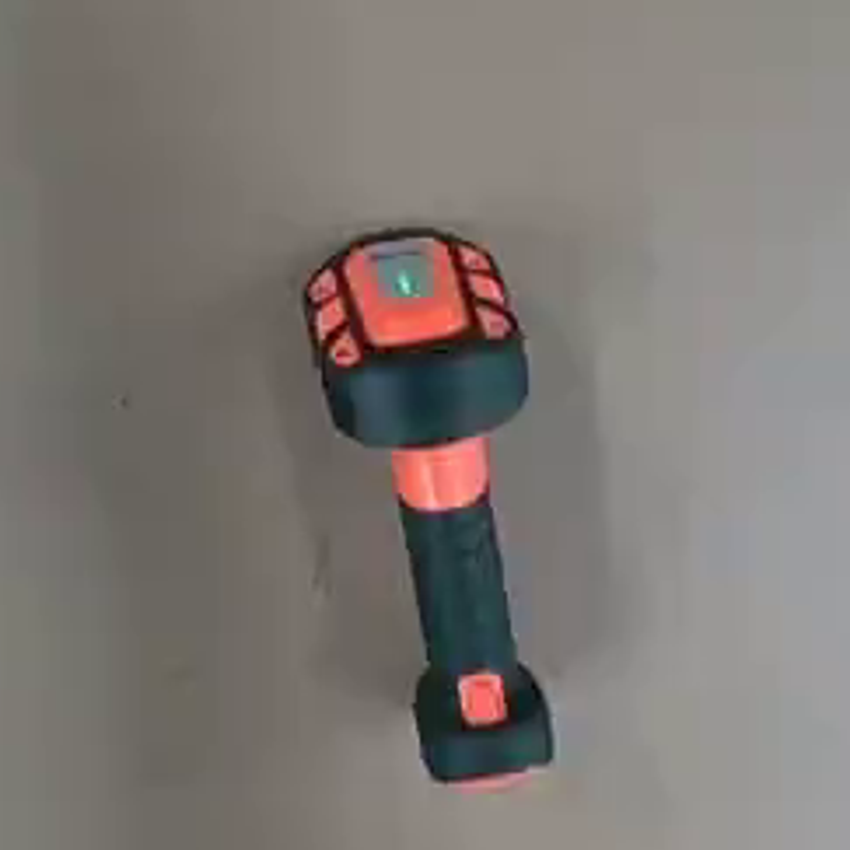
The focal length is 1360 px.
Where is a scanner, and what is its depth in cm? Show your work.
Location: (431, 484)
Edge pixels: (387, 233), (534, 769)
Apparent size = sqrt((534 - 387)^2 + (769 - 233)^2) = 556 px
True size ≈ 19.8 cm
Depth = focal length * true size / apparent size = 1360 * 19.8 / 556 = 48.4 cm
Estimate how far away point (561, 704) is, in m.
0.544
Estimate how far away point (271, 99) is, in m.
0.503
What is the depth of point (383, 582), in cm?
53.4
